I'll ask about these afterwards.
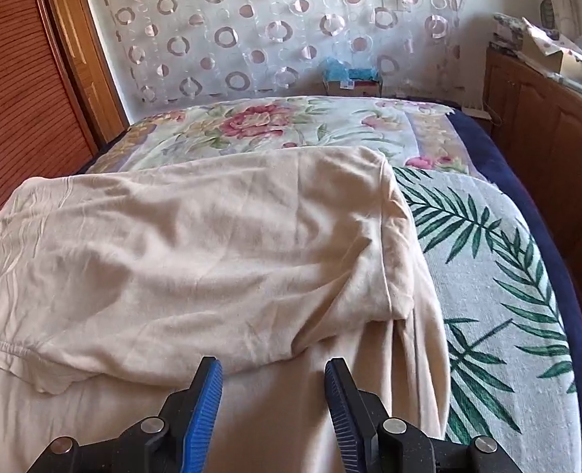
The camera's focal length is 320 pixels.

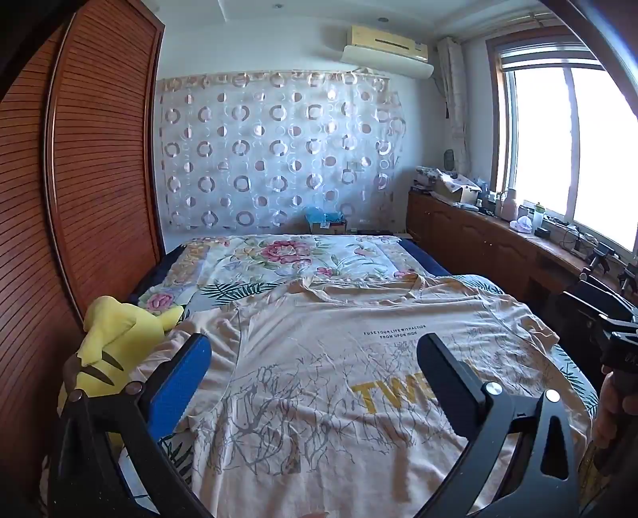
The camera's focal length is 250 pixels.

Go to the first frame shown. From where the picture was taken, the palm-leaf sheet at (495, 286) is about 8.8 in away.
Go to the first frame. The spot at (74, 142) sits 41.1 in from the camera.
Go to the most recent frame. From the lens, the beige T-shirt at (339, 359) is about 11.7 in away.
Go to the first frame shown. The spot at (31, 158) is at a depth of 32.7 in.
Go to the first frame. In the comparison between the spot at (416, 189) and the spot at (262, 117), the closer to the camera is the spot at (416, 189).
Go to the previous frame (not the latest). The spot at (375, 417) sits 3.2 in from the camera.
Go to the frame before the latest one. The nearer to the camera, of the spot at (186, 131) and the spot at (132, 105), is the spot at (186, 131).
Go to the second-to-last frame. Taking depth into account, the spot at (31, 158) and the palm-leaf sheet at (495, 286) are 49.4 in apart.
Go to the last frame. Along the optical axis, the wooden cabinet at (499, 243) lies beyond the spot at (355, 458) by 39.8 in.
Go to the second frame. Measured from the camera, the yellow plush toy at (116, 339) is 15.2 in away.
